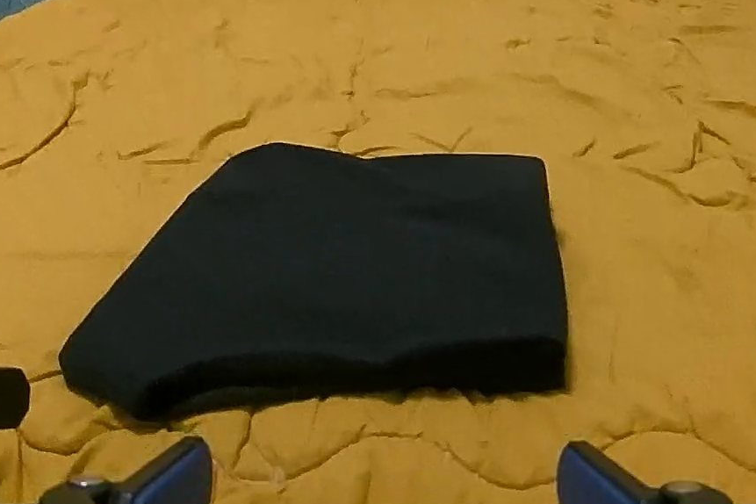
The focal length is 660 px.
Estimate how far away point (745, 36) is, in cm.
85.5
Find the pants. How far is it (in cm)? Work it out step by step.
Pixel: (343, 274)
Opposite edges: (106, 293), (560, 256)
Size in the image = sqrt((560 - 106)**2 + (293 - 256)**2) = 456 px
True size ~ 24.1 cm
Depth = focal length * true size / size in the image = 660 * 24.1 / 456 = 34.9 cm
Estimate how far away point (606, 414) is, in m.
0.261
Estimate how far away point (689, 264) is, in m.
0.350
